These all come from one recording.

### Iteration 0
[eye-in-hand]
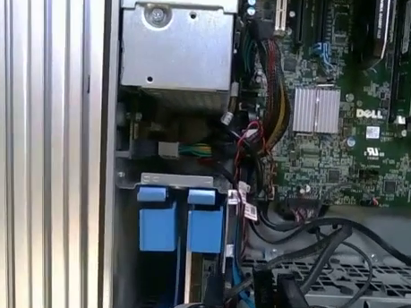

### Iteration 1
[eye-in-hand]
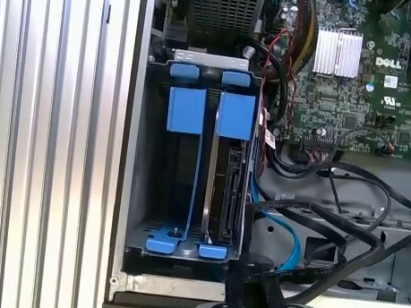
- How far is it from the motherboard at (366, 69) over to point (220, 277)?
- The motherboard at (366, 69) and point (220, 277) are 26 centimetres apart.
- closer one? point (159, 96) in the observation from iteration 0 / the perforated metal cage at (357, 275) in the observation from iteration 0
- Of the two, point (159, 96) in the observation from iteration 0 and the perforated metal cage at (357, 275) in the observation from iteration 0, the one nearest the camera is point (159, 96) in the observation from iteration 0.
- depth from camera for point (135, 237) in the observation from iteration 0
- From where the picture was taken, point (135, 237) in the observation from iteration 0 is about 27 centimetres away.
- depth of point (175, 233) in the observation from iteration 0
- The distance from the camera to point (175, 233) in the observation from iteration 0 is 22 centimetres.
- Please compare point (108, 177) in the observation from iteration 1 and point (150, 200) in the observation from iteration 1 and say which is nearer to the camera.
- For point (108, 177) in the observation from iteration 1 versus point (150, 200) in the observation from iteration 1, closer to the camera is point (150, 200) in the observation from iteration 1.
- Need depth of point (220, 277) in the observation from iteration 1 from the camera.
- The distance from the camera to point (220, 277) in the observation from iteration 1 is 20 centimetres.
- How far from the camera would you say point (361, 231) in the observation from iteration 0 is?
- The distance from the camera to point (361, 231) in the observation from iteration 0 is 35 centimetres.
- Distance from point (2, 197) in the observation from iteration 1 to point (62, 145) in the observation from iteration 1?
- The distance separating point (62, 145) in the observation from iteration 1 and point (2, 197) in the observation from iteration 1 is roughly 8 centimetres.
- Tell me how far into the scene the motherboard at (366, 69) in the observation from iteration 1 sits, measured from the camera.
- Along the camera's viewing axis, the motherboard at (366, 69) in the observation from iteration 1 is 35 centimetres out.
